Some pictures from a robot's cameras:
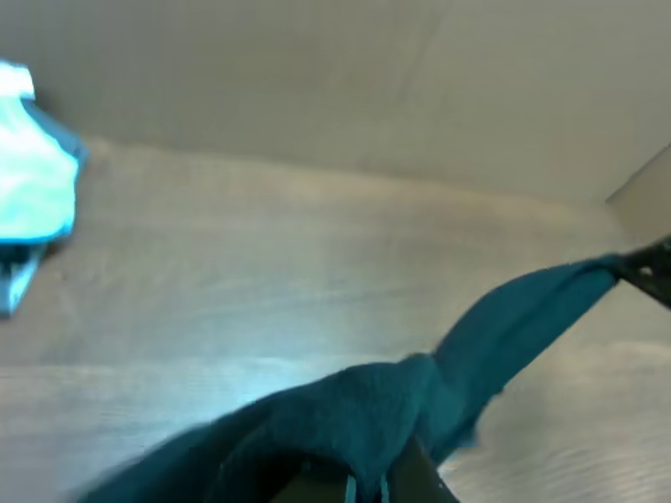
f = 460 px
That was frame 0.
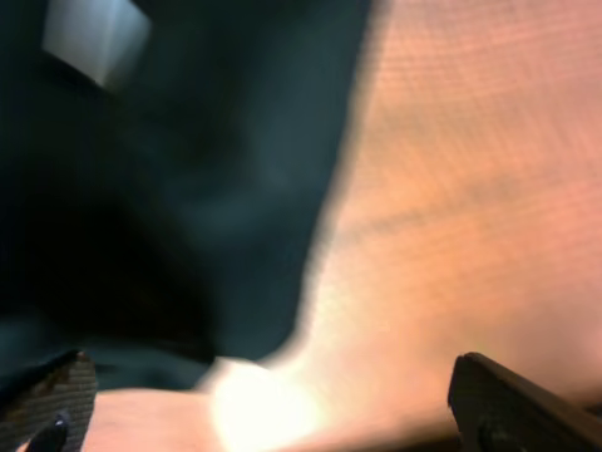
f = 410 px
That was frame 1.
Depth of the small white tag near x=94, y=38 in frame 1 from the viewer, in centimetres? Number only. 13.3
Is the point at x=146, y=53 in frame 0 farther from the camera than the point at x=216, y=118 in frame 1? yes
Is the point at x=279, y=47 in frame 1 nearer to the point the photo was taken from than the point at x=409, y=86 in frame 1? yes
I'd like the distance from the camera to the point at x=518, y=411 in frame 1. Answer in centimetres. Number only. 7.3
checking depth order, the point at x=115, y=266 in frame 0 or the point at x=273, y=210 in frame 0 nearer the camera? point at x=115, y=266 in frame 0
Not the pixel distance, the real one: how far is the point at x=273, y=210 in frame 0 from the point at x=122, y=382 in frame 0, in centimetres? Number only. 33.7
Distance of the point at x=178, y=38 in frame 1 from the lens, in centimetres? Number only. 13.8
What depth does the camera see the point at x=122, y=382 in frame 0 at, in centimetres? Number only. 53.7
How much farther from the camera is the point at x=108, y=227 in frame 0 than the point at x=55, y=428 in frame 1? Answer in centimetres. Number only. 56.7
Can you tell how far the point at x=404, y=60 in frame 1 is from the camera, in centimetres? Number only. 16.9
